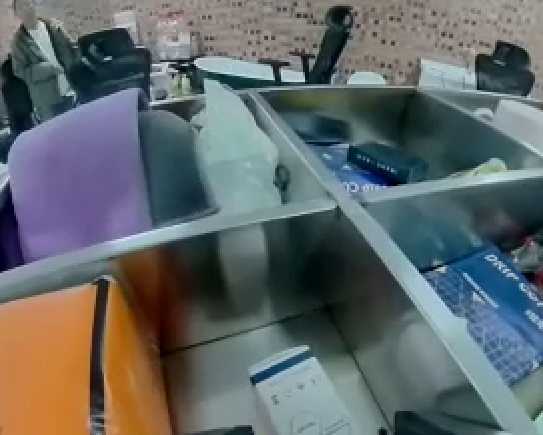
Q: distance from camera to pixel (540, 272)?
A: 18.0 cm
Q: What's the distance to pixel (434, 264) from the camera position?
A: 19.6 cm
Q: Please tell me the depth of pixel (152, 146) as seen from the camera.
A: 21.2 cm
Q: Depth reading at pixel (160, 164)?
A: 21.0 cm
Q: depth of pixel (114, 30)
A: 166.2 cm
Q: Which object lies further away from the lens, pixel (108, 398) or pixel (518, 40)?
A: pixel (518, 40)
